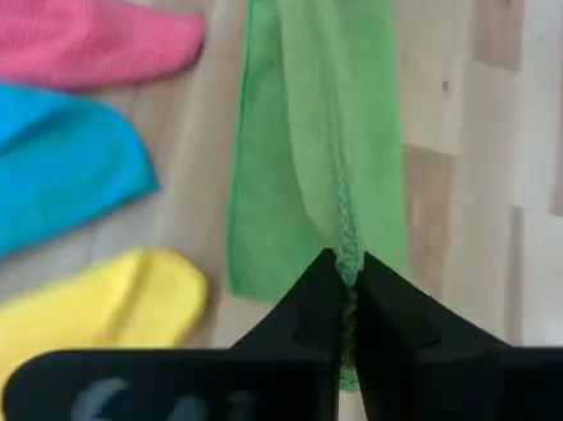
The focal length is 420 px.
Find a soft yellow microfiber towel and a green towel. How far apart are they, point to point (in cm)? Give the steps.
Soft yellow microfiber towel: pixel (130, 304), depth ≈ 22.5 cm
Green towel: pixel (307, 90), depth ≈ 19.0 cm
Difference across the image ≈ 14.3 cm
Depth difference = 22.5 − 19.0 = 3.5 cm
Distance = √(difference across the image² + depth difference²) = √(14.3² + 3.5²) = 14.7 cm
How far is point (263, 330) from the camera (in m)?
0.063
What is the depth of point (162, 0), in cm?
26.9
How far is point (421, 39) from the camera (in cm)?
29.6
